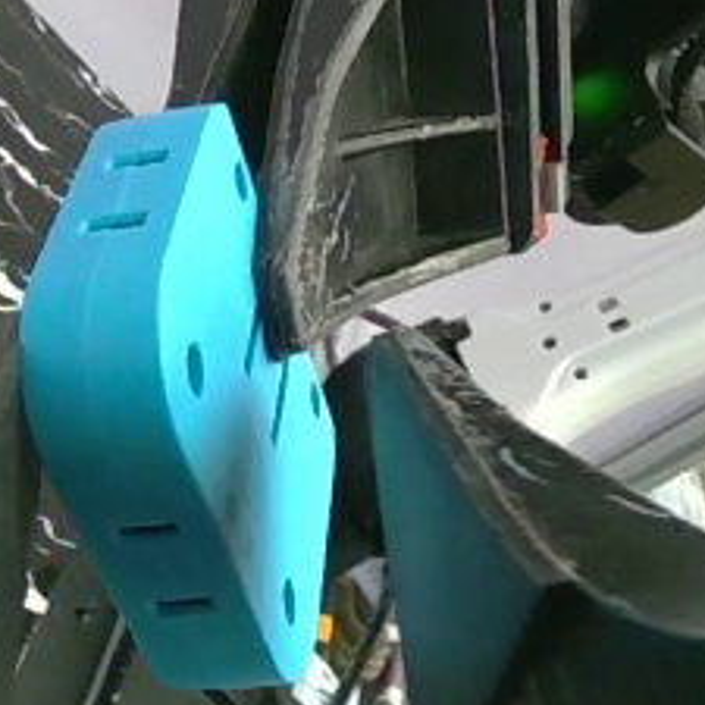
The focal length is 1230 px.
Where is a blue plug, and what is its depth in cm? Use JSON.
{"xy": [186, 446], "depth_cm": 12.5}
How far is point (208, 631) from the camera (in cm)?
14.1
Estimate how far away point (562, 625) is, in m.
0.072
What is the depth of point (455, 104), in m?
0.220
